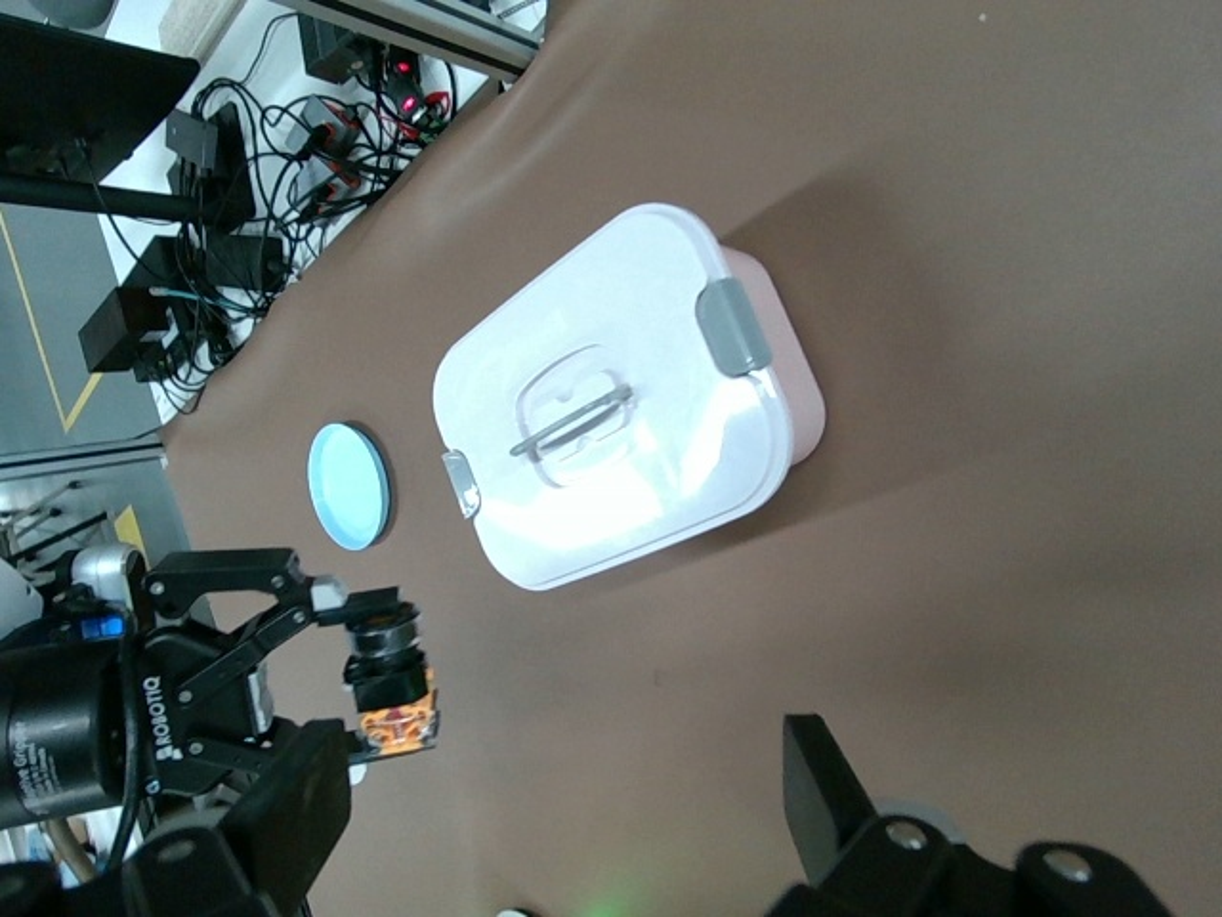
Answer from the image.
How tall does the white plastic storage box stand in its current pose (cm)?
15.9 cm
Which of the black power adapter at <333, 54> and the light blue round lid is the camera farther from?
the light blue round lid
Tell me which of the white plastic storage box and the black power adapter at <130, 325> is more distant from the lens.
the black power adapter
